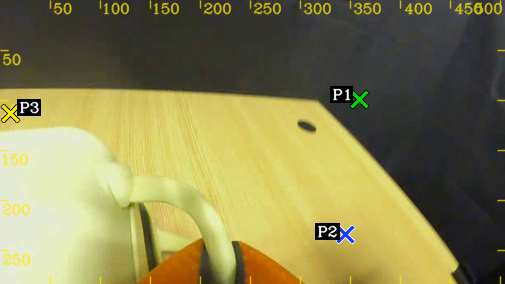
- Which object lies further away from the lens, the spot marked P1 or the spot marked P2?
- The spot marked P1.
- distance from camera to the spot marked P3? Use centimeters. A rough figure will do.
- 42 cm.
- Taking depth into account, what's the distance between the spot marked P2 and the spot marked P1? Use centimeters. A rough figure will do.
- 61 cm.
